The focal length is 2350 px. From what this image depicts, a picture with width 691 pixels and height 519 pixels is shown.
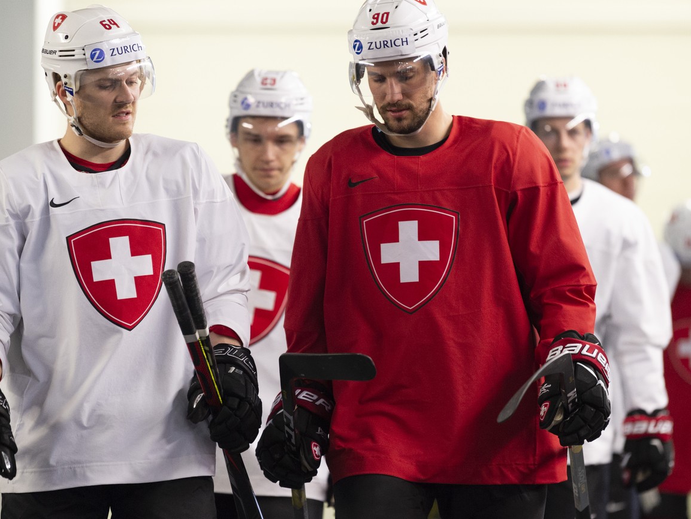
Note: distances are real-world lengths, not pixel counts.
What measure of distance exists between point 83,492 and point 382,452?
0.75 m

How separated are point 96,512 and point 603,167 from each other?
7.60m

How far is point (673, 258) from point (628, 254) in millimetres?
3510

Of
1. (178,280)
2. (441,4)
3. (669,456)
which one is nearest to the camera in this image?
(178,280)

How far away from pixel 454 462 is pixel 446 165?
0.72 m

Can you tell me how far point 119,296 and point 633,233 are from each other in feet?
10.0

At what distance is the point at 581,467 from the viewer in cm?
547

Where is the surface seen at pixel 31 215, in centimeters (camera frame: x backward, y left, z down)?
(-568, 76, -11)

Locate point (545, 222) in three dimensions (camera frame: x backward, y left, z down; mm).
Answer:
(-5567, -475, -87)

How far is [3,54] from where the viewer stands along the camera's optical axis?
1548 cm

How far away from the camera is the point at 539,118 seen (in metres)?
9.33

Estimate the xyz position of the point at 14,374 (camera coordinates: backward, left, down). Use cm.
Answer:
(-583, 82, 29)

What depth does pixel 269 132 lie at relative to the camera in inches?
331

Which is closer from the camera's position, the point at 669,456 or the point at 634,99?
the point at 669,456

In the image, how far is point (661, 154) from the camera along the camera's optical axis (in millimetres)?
19273

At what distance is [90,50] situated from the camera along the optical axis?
5780mm

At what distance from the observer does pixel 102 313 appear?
18.5ft

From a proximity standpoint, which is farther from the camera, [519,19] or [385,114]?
[519,19]

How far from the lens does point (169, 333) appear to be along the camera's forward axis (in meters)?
5.74

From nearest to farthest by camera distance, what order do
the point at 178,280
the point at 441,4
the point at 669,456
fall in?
the point at 178,280 → the point at 669,456 → the point at 441,4

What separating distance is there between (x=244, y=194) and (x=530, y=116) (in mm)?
1706

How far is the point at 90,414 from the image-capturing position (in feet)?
18.4
